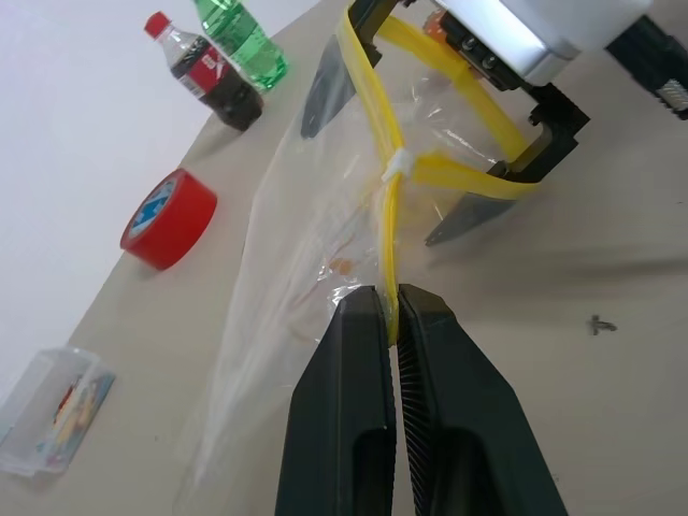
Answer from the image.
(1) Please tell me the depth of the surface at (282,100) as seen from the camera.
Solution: It's roughly 51.4 cm from the lens.
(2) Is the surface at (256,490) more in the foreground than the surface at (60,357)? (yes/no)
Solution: yes
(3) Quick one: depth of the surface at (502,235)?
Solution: I'd say 18.4 cm.
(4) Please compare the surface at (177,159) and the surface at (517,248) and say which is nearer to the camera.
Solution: That would be the surface at (517,248).
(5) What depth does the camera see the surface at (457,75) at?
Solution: The camera is 17.7 cm from the surface at (457,75).
